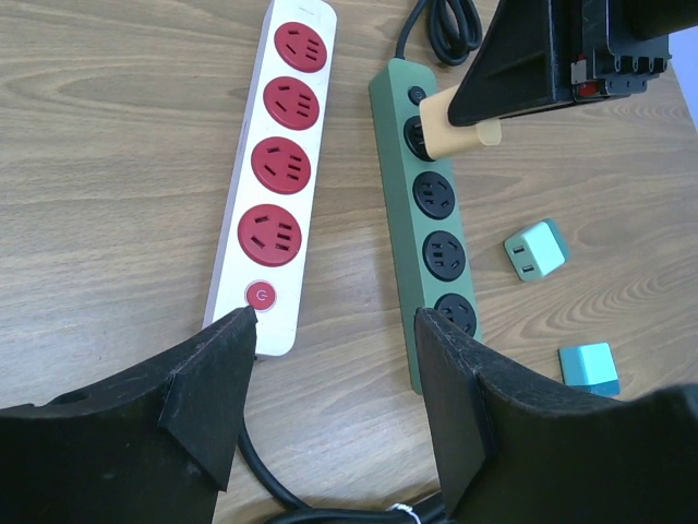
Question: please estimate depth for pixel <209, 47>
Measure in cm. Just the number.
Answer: 28.3

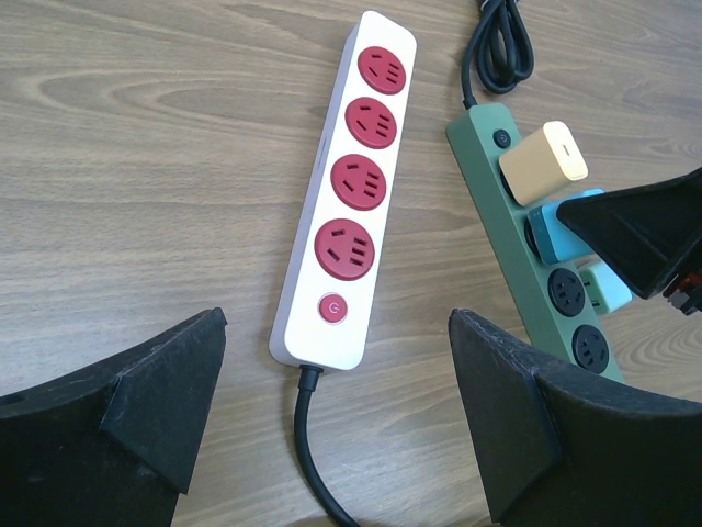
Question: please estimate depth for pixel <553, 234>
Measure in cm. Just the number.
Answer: 28.9

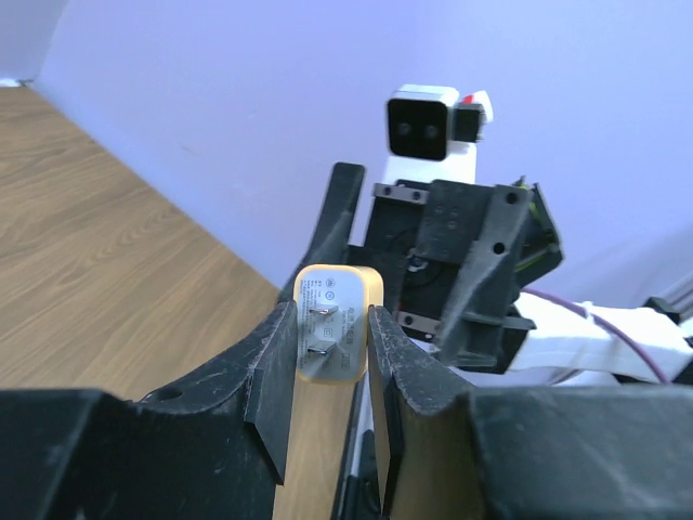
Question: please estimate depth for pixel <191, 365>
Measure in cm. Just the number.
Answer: 50.4

